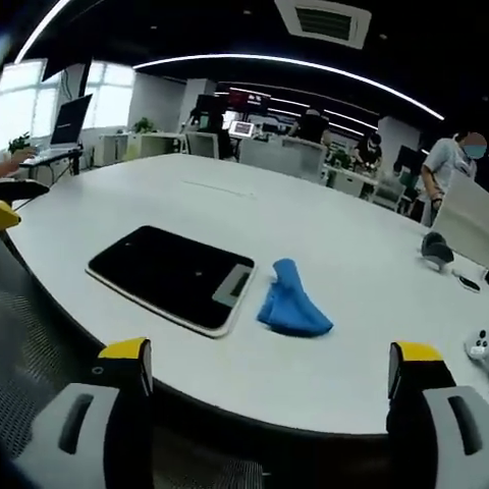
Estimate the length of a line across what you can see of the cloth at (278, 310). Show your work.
Actual size ~ 6.1 cm
Edge pixels: (261, 321), (305, 294)
Apparent size = sqrt((305 - 261)**2 + (321 - 294)**2) = 52 px
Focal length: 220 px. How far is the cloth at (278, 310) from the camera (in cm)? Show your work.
Depth = focal length * actual size / apparent size = 220 * 6.1 / 52 = 25.8 cm
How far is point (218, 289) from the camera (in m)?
0.266
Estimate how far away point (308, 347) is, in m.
0.218
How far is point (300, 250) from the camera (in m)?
0.415
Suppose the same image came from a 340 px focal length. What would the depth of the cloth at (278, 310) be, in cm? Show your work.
Depth = focal length * actual size / apparent size = 340 * 6.1 / 52 = 39.9 cm
